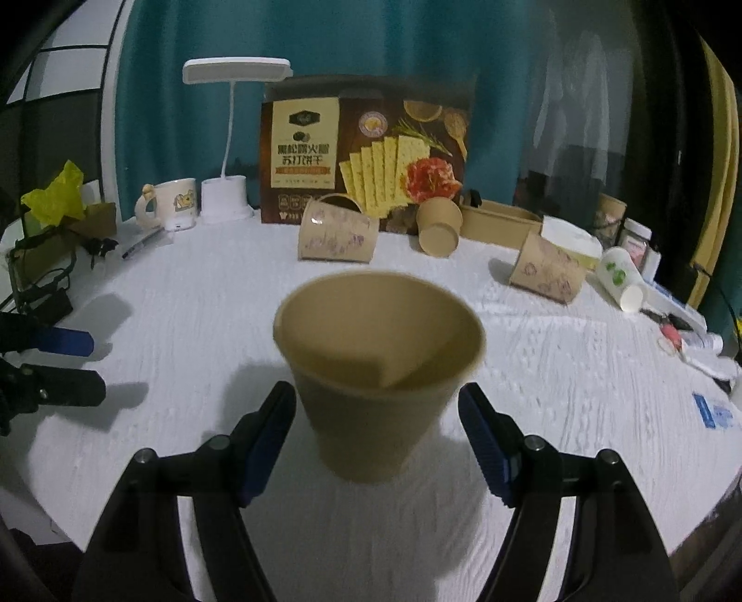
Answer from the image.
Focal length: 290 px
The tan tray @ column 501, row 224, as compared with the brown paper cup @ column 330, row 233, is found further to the right in the image.
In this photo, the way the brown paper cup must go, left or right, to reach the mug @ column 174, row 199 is left.
